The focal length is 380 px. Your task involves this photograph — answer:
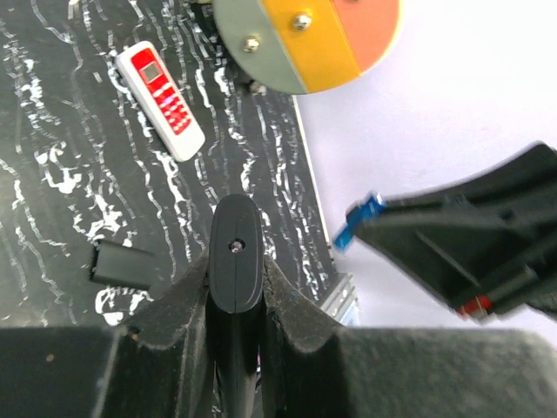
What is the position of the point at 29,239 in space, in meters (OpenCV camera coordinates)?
(-0.197, 0.024, 0.277)

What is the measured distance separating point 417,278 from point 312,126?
629 millimetres

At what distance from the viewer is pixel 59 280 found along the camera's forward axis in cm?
29.4

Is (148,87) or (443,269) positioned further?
(148,87)

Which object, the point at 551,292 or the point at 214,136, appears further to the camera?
the point at 214,136

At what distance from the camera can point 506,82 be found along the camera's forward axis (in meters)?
0.661

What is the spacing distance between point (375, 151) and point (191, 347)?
0.767m

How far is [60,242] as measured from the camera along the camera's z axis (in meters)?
0.299

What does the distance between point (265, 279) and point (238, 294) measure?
0.016m

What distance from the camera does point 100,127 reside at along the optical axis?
351 millimetres

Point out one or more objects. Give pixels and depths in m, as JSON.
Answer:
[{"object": "black remote control", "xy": [236, 248], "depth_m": 0.101}]

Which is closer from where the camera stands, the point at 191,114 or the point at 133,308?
the point at 133,308

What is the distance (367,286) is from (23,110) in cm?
76.5

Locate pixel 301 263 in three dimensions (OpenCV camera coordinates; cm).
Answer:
(4.0, 9.9, 69.3)

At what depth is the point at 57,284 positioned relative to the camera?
292mm

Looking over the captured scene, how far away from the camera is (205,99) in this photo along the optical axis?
0.508m

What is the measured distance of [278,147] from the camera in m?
0.679

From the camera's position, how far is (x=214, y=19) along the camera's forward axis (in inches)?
21.74
